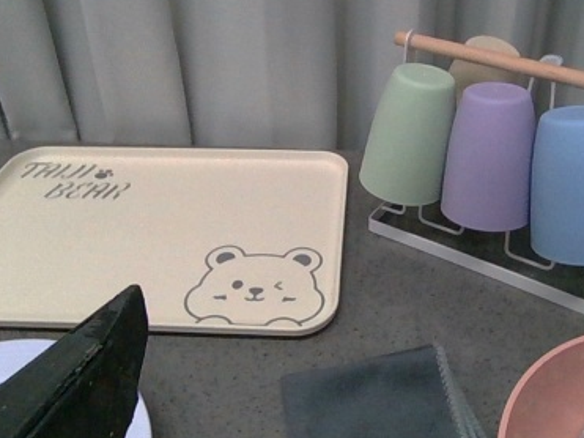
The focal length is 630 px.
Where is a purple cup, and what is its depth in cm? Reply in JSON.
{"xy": [485, 188], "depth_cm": 49.4}
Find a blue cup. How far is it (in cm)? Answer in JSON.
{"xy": [583, 224], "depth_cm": 45.6}
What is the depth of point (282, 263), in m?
0.57
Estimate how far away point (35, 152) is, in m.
0.74
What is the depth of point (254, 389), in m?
0.45
